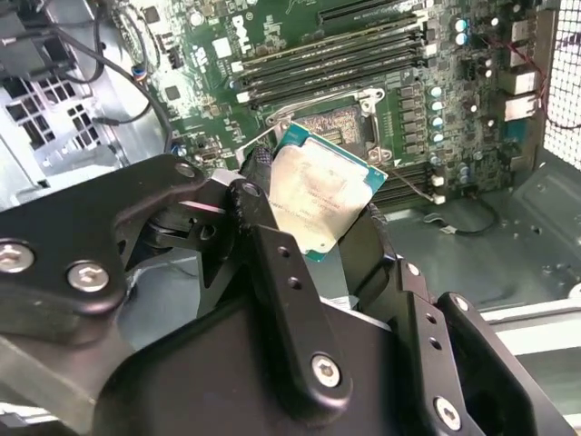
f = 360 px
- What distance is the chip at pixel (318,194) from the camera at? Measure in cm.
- 14.4 centimetres
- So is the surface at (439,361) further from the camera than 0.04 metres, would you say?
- yep
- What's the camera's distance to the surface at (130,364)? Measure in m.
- 0.056 metres
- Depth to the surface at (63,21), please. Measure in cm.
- 26.8 centimetres
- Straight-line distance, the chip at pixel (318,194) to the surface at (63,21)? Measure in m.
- 0.260 metres
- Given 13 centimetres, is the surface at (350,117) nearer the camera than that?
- nope
